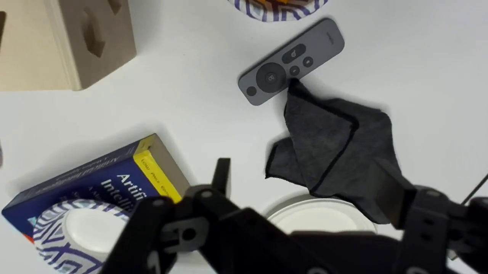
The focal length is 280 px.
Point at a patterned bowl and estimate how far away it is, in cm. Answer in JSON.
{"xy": [91, 230], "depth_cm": 40.6}
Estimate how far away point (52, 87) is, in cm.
22.3
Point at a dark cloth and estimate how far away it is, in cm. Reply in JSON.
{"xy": [328, 140], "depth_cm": 37.3}
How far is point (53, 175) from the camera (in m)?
0.417
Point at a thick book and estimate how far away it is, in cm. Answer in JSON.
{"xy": [114, 182], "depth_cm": 37.4}
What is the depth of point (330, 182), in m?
0.413
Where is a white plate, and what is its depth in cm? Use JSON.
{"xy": [320, 217], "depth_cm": 46.9}
